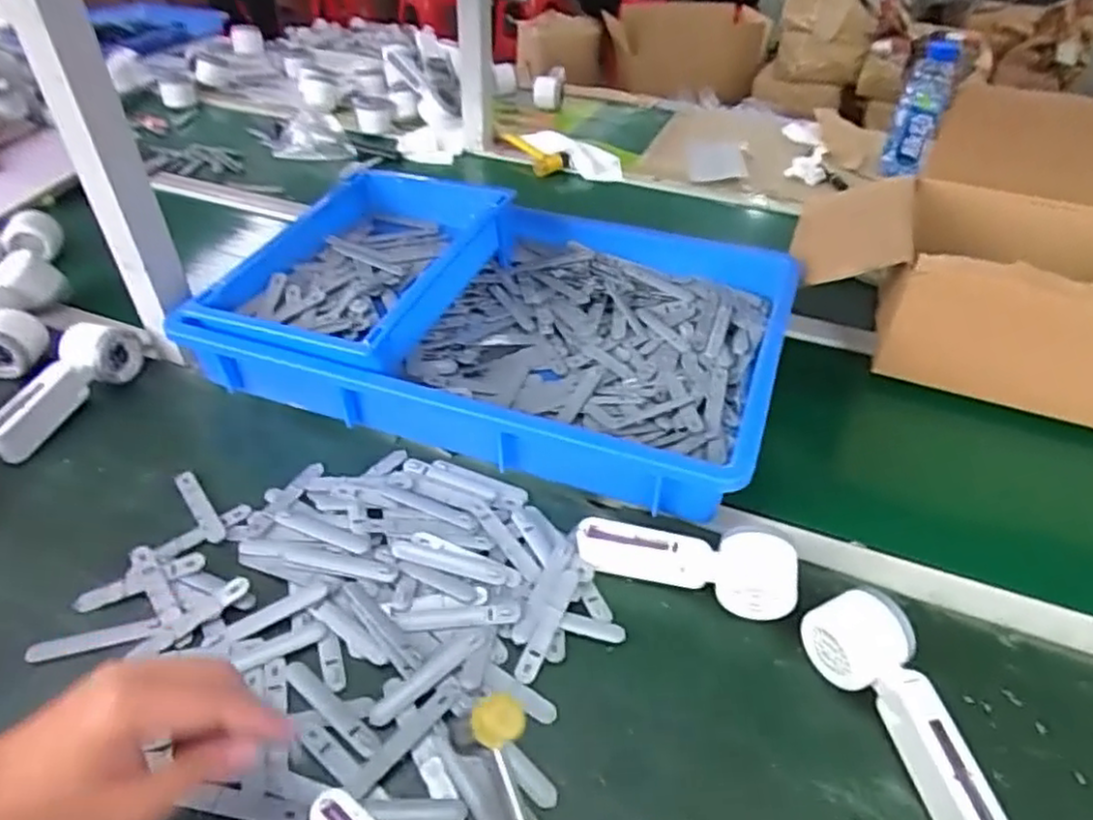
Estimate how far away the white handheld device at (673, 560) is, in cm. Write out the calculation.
Opposite edges: (580, 557), (798, 581)
Physical size ≈ 17.8 cm
Size in pixels = √((798 - 580)² + (581 - 557)²) = 219 px
Focal length ≈ 700 px
Distance = focal length · physical size / size in pixels = 700 · 17.8 / 219 = 56.9 cm
